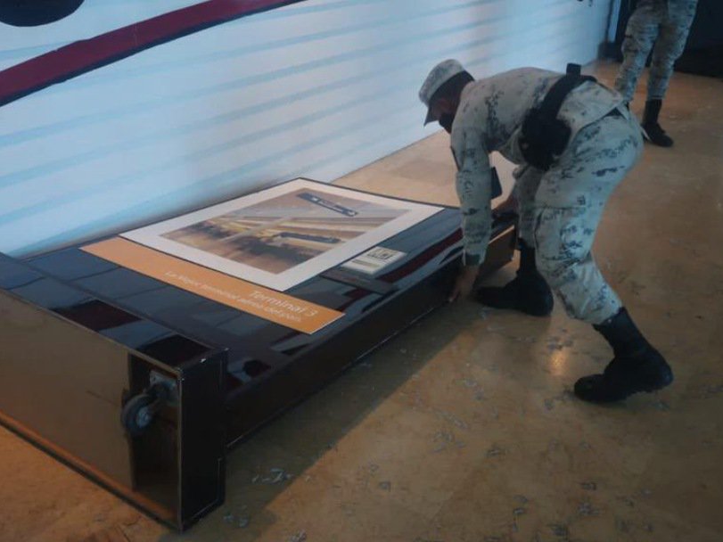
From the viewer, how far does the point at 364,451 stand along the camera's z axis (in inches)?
71.1

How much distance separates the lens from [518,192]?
2448 millimetres

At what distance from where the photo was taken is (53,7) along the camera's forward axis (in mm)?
2137

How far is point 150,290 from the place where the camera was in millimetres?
2060

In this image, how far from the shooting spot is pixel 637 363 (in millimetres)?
1987

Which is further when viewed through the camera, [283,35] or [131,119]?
[283,35]

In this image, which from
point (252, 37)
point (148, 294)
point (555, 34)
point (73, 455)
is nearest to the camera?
point (73, 455)

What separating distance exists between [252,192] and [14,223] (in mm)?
987

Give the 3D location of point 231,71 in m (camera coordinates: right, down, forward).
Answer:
(-0.49, -0.75, 2.87)

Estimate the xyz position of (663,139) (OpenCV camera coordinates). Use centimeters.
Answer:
(170, -74, 439)

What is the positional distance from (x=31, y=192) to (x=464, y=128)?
1.26m

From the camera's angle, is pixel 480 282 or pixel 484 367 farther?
pixel 480 282

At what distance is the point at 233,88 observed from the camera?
114 inches

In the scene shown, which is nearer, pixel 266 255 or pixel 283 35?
pixel 266 255

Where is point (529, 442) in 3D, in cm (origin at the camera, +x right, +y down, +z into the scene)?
(40, 41, 186)

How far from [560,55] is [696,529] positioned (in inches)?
194

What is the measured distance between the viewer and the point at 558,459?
1.81 m

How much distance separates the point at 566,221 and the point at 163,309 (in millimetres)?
1047

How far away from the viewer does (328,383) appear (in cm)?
197

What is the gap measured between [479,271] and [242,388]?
1.16 metres

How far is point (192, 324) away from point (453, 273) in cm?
87

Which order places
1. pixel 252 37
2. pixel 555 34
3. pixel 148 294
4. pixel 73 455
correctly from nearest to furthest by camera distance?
pixel 73 455 → pixel 148 294 → pixel 252 37 → pixel 555 34

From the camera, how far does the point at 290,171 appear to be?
11.0ft
